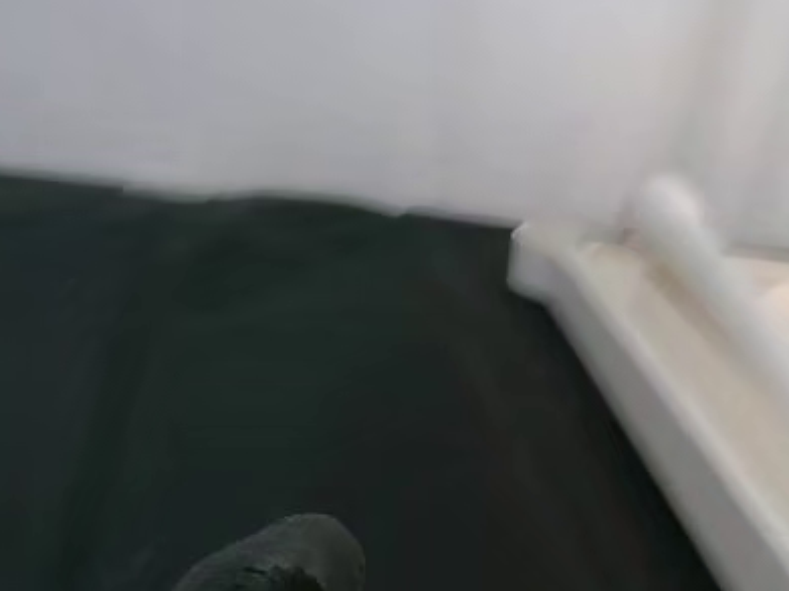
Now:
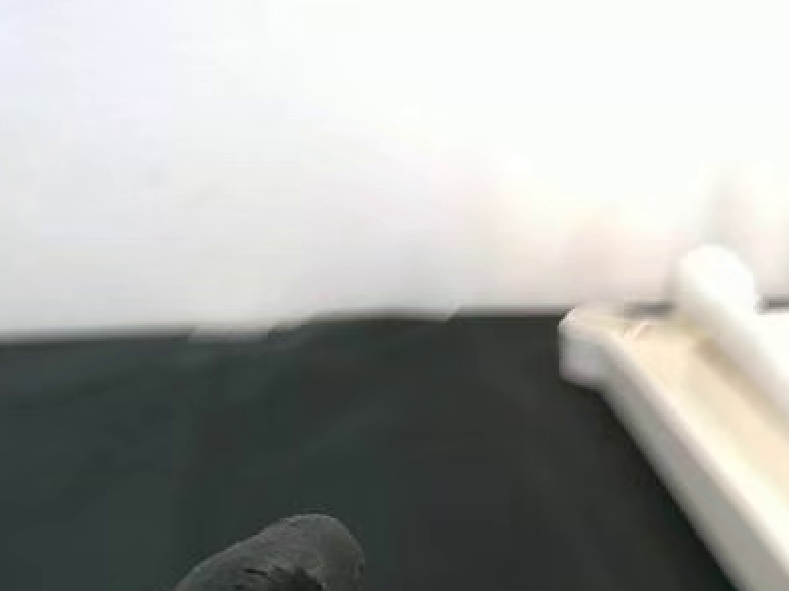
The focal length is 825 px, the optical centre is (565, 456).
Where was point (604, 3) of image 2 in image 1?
out of view
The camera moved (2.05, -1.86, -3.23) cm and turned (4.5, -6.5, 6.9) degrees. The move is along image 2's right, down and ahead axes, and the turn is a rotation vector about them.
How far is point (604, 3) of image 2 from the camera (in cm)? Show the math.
Match in image 1: out of view, so can't triangulate
Depth ≈ 56.4 cm
